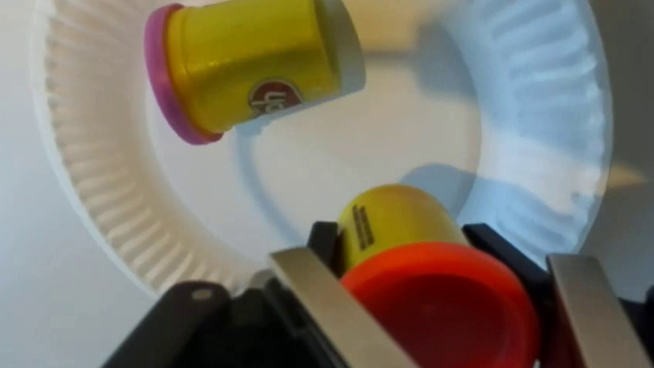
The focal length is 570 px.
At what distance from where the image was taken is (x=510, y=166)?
0.682 feet

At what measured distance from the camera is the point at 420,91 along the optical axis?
8.23 inches

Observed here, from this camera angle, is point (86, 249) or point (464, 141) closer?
point (464, 141)

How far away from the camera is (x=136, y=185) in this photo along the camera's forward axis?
0.255m

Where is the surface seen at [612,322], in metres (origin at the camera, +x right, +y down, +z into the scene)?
(0.051, 0.025, 0.105)

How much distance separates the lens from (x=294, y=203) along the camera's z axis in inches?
9.70

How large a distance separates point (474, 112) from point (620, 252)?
8.0 cm

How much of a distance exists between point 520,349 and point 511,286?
0.62 inches

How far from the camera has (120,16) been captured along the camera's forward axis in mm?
217

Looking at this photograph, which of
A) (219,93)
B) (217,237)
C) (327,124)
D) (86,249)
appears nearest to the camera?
(219,93)

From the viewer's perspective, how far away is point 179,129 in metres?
0.188

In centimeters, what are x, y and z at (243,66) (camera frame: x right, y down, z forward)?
(-2.7, -3.7, 17.6)

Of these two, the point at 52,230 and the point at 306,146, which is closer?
the point at 306,146

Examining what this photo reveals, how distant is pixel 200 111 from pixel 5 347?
0.279 meters

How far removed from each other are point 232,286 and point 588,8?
18.6cm

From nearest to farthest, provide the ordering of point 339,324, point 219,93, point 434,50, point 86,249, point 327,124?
point 339,324 < point 219,93 < point 434,50 < point 327,124 < point 86,249

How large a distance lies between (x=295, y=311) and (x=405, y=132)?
123 millimetres

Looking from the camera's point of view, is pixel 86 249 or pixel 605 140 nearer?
pixel 605 140

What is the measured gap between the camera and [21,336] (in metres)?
0.352

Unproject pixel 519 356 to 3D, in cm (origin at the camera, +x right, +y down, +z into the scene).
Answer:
(4.3, 3.9, 13.1)

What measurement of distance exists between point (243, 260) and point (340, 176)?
68 mm

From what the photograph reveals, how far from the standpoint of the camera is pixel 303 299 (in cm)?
10.7

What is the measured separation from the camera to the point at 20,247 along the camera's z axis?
31.3 centimetres
